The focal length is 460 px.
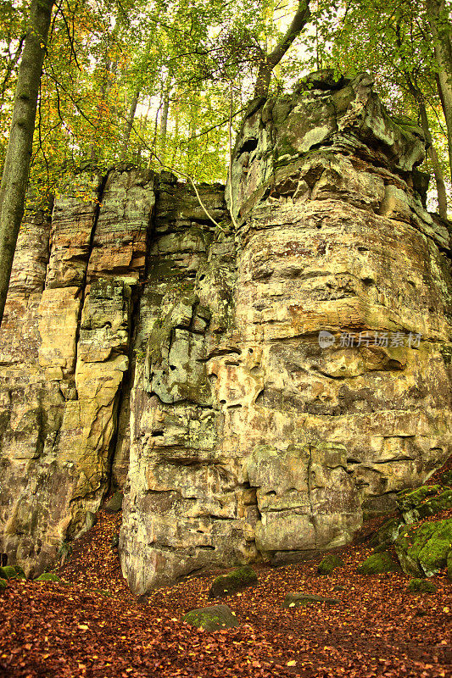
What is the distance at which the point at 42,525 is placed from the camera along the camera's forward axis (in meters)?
13.4

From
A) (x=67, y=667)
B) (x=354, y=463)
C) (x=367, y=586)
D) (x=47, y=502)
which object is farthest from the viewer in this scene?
(x=47, y=502)

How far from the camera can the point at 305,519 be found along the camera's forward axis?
1026 centimetres

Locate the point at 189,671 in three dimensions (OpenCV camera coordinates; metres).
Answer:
(-0.40, 3.64, 5.04)

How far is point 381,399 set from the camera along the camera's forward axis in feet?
38.0

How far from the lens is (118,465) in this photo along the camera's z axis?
47.8ft

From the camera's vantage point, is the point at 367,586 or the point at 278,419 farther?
the point at 278,419

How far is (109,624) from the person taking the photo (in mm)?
6086

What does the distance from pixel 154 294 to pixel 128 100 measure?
1356 centimetres

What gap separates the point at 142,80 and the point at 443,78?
11.9 meters

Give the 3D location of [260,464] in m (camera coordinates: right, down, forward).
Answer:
(0.81, 2.93, 10.73)

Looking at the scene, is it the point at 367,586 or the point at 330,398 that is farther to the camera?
the point at 330,398

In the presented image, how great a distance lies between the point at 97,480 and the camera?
14.0m

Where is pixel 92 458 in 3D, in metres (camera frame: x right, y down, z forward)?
(-4.12, 3.69, 14.19)

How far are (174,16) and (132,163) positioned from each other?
236 inches

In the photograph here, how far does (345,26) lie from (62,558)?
1633 cm

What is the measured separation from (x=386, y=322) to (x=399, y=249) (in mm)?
2449

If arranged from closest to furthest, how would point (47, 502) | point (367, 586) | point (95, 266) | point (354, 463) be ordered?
1. point (367, 586)
2. point (354, 463)
3. point (47, 502)
4. point (95, 266)

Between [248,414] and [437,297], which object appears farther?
[437,297]

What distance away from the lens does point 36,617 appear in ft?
17.9

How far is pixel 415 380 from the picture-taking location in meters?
12.0

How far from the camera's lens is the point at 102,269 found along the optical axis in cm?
1623

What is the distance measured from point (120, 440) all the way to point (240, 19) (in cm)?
1647
